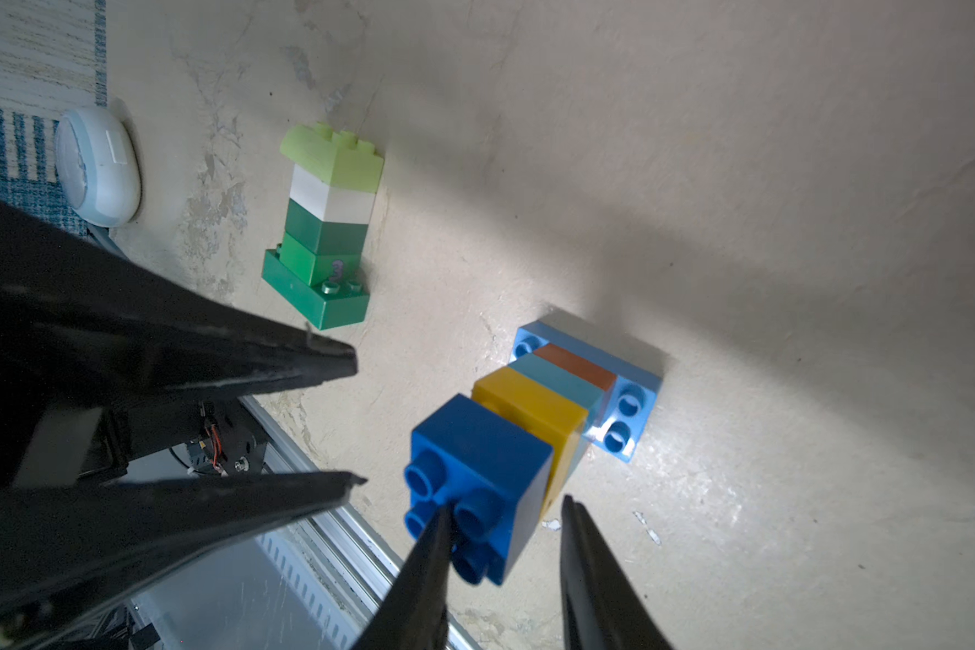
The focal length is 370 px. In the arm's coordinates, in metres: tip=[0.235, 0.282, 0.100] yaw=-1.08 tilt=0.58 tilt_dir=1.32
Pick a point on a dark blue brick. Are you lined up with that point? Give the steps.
Dark blue brick: at (477, 451)
Where the gripper would land: (511, 533)
Offset right in the picture: about -0.005 m
Offset up in the picture: about 0.023 m
Picture right, in the arm's axes = (cos(yaw), sin(yaw)) = (cos(-1.08), sin(-1.08)) = (0.471, -0.882)
Picture up, in the arm's axes = (-sin(yaw), cos(yaw)) = (0.882, 0.471)
Move = offset right * picture right + offset up * picture up = -0.005 * (0.471, -0.882) + 0.023 * (0.882, 0.471) = (0.018, 0.015) m
New position = tip + move = (0.235, 0.282) + (0.018, 0.015) = (0.253, 0.297) m
Length of the move = sqrt(0.018^2 + 0.015^2) = 0.023 m
Lined up (within 0.02 m)? 0.023 >= 0.02, so no
